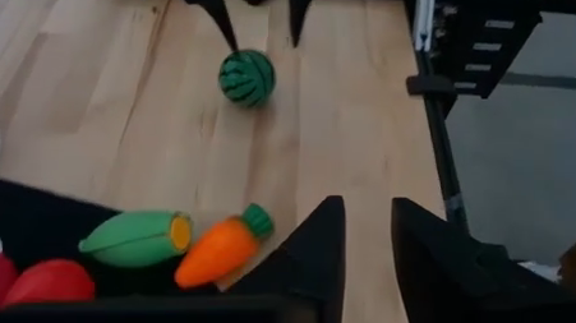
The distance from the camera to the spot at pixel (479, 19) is 606 mm.
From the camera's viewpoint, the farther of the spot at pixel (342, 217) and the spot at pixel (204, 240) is the spot at pixel (204, 240).
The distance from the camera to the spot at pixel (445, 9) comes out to 603 mm.
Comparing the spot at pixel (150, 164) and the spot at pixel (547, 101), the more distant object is the spot at pixel (547, 101).
